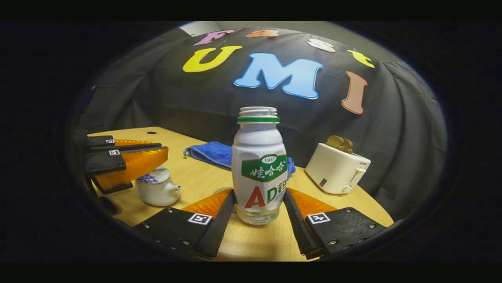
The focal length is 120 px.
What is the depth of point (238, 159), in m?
0.107
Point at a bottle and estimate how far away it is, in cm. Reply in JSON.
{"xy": [259, 149], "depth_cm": 10.0}
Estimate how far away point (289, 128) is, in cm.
48.1
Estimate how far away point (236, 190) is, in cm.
12.1
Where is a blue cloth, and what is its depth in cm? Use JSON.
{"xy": [211, 152], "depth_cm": 36.2}
